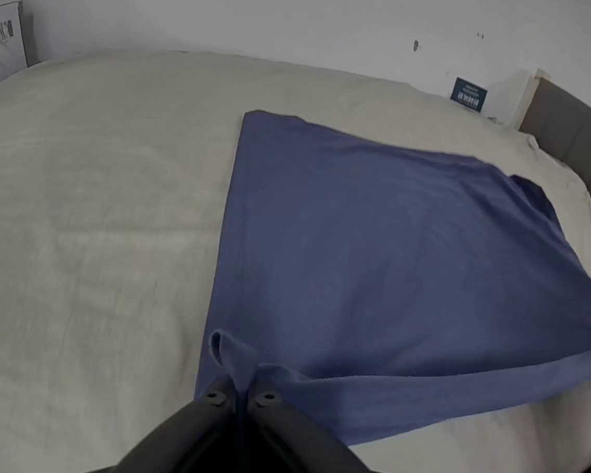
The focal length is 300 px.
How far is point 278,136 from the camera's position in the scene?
39.0cm

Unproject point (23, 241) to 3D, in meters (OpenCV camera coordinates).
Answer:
(-0.266, 0.002, 0.205)

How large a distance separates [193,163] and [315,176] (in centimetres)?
14.8

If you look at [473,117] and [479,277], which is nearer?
[479,277]

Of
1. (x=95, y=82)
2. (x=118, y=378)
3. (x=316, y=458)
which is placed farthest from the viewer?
(x=95, y=82)

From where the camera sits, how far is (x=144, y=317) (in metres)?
0.19

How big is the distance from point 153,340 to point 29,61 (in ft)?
5.10

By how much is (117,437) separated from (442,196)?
42.0 cm

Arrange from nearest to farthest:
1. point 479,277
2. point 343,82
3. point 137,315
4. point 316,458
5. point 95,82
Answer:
point 316,458 → point 137,315 → point 479,277 → point 95,82 → point 343,82

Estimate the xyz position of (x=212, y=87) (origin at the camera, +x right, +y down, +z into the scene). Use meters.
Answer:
(-0.162, -0.315, 0.550)

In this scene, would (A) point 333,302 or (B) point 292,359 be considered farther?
(A) point 333,302

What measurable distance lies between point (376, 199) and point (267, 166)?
0.437 ft

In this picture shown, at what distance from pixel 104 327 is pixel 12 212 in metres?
0.21

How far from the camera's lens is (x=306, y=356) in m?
0.19

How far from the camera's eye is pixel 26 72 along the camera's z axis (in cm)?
59.1

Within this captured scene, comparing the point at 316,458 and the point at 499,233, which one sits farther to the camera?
the point at 499,233

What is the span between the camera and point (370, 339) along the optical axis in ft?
0.65

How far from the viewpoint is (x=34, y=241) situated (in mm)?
208

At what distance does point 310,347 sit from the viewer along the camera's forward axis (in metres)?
0.19

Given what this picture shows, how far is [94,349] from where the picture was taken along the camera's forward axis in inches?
6.47

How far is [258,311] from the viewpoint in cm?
20.6

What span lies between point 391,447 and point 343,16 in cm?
118.9

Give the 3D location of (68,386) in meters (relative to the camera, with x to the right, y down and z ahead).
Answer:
(-0.149, 0.102, 0.140)
